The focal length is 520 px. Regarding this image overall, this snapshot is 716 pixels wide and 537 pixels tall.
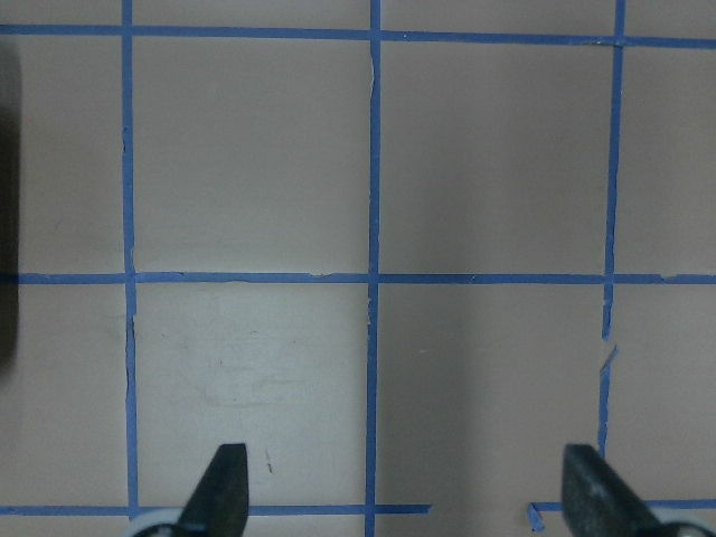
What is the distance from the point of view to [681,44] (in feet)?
1.71

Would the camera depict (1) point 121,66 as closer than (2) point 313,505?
Yes

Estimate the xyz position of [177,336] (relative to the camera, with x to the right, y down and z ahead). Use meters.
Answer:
(-0.184, 0.066, 0.521)

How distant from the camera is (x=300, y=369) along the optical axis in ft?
1.73

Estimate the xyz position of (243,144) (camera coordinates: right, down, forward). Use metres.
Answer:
(-0.116, -0.124, 0.512)

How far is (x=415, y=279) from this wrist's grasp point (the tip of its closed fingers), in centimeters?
37.2

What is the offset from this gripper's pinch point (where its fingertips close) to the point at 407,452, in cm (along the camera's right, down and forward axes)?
(3.6, 13.1, 37.6)

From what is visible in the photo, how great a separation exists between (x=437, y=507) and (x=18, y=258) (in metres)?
0.49

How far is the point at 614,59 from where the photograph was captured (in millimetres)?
519

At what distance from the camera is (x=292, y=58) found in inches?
20.00

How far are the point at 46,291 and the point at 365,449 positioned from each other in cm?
35.6

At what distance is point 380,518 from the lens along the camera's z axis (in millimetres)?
540

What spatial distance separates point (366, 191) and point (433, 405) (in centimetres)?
22.9

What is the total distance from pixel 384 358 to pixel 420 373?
0.131 ft

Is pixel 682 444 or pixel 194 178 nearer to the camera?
pixel 194 178

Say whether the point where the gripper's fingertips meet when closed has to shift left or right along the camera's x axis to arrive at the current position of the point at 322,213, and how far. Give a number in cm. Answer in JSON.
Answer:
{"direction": "left", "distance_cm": 5.1}

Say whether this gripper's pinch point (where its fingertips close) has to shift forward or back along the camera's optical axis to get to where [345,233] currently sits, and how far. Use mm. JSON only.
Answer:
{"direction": "forward", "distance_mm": 360}

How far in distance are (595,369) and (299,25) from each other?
45.9 cm

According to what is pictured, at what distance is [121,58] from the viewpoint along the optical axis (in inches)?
19.76

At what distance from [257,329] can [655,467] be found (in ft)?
1.45

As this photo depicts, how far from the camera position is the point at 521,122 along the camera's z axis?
520 millimetres

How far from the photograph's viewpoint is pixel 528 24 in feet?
1.69

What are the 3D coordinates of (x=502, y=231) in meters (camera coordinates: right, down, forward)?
(0.144, -0.040, 0.526)

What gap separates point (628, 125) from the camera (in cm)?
52.4
